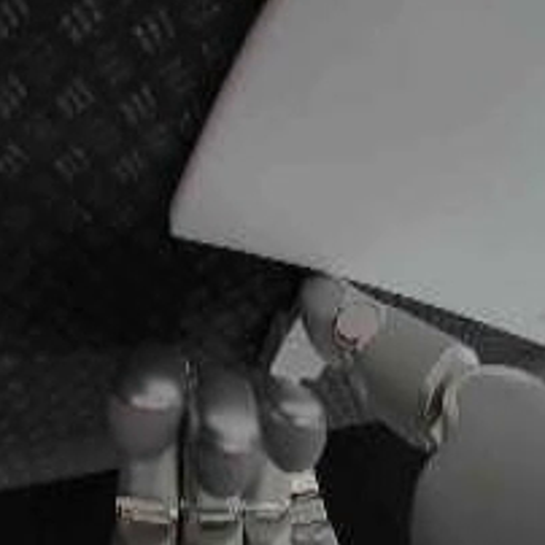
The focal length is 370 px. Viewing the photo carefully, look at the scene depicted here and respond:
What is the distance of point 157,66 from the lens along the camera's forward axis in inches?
2.63

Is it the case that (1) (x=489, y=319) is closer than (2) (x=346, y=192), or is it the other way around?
(2) (x=346, y=192)

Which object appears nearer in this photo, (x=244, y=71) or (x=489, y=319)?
(x=244, y=71)

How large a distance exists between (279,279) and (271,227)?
0.087 feet

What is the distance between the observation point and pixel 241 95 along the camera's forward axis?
6.9 cm

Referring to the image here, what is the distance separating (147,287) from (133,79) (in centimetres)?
5.2

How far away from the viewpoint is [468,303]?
153 mm

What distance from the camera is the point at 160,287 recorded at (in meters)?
0.11

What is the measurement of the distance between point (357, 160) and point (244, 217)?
0.094 ft

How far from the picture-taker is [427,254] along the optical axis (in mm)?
117

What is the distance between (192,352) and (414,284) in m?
0.09

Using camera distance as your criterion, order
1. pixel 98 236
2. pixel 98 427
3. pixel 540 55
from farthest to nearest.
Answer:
pixel 98 427 → pixel 98 236 → pixel 540 55

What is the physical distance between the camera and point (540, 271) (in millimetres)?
141

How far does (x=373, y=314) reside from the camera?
102mm

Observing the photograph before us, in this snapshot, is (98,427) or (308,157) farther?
(98,427)

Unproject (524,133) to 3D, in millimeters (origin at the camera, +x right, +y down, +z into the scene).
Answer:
(62, -34, 80)

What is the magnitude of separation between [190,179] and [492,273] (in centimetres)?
12.2

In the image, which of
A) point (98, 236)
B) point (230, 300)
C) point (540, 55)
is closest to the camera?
point (540, 55)

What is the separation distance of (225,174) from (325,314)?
0.05 metres

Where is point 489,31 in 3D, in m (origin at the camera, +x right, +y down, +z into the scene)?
(0.039, -0.042, 0.061)

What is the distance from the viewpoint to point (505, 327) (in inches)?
7.51

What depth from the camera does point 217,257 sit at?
0.11 m

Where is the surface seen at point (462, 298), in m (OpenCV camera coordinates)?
(0.084, 0.006, 0.148)
